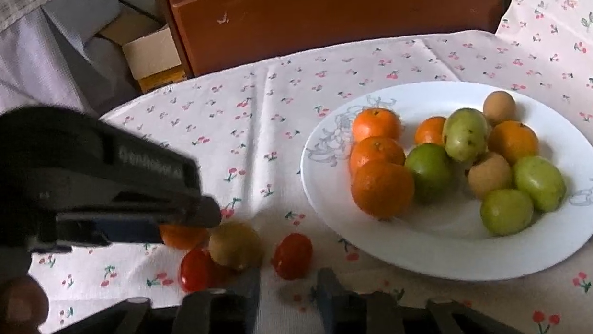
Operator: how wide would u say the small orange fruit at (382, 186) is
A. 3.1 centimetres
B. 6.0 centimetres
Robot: A
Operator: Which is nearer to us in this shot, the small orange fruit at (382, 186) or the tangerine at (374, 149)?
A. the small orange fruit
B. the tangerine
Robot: A
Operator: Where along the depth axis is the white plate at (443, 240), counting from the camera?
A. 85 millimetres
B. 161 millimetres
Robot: B
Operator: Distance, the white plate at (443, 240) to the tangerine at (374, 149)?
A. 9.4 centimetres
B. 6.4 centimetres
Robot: B
